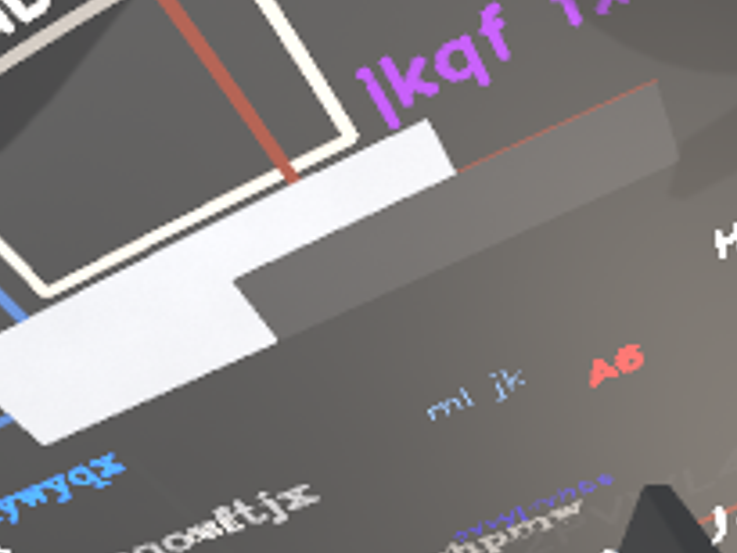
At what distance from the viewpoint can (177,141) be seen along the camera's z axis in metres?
0.148

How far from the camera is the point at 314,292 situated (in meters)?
0.172

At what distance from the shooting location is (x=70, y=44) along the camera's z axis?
0.134 m

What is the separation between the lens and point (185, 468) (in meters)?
0.197

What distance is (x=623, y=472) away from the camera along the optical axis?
22.0cm

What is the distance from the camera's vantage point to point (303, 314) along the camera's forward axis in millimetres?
175

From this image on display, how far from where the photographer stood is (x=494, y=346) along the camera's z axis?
0.614 feet
